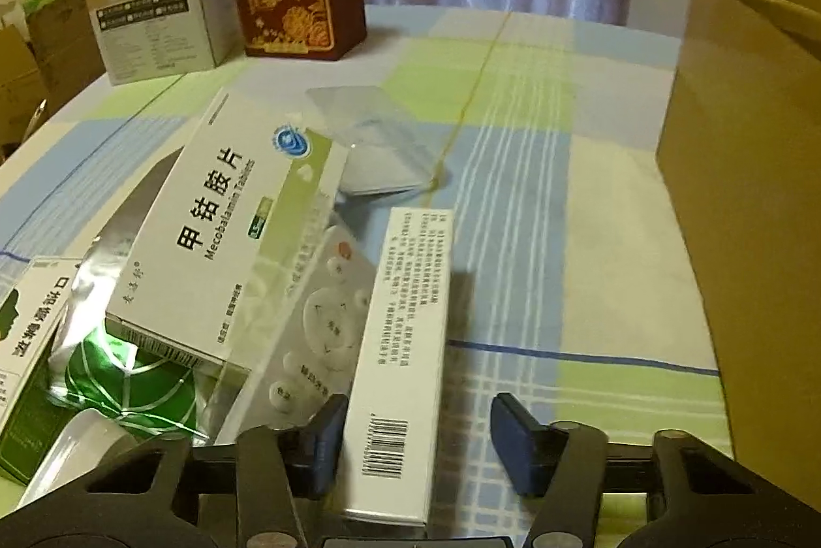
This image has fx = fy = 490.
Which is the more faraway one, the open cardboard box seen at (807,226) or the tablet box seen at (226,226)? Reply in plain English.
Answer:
In terms of distance to the camera, between the open cardboard box seen at (807,226) and the tablet box seen at (226,226) the larger belongs to the tablet box.
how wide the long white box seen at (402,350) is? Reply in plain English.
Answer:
The physical width of the long white box seen at (402,350) comes out to 2.6 cm.
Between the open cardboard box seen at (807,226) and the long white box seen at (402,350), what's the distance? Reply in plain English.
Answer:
The long white box seen at (402,350) lies at a distance from the open cardboard box seen at (807,226) of about 13.8 cm.
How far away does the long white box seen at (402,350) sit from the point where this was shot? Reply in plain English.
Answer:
Relative to the camera, the long white box seen at (402,350) sits at a depth of 15.2 cm.
